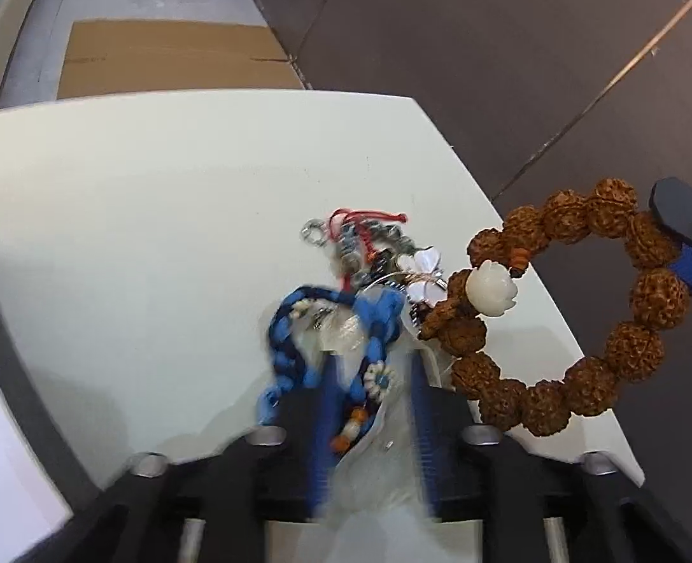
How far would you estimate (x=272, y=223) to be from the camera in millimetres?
184

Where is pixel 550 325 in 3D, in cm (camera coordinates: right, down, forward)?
(13.6, 3.1, 23.6)

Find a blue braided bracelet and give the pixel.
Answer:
(306, 339)

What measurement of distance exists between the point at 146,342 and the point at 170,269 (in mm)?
34

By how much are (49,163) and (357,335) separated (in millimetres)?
163

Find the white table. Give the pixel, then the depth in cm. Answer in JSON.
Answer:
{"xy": [148, 211], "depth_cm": 15.6}

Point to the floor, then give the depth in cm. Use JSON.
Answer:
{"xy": [162, 0], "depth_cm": 98.8}

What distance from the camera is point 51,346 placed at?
11.1 cm

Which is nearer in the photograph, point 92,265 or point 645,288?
point 645,288

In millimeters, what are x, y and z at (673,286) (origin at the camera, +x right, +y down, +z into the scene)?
(89, 3, 80)

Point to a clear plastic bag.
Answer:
(370,467)

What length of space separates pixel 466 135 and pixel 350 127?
500 millimetres

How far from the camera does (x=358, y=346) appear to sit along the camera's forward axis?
142 millimetres

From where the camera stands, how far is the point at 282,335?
5.87 inches

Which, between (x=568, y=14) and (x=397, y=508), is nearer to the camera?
(x=397, y=508)

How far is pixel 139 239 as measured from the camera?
14.8 centimetres

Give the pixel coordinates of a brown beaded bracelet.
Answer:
(561, 307)

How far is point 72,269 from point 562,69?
26.15 inches

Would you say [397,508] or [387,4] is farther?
[387,4]

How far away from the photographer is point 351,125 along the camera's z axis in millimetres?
249

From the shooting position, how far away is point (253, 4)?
1.21m

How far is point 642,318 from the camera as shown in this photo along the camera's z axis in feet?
0.28
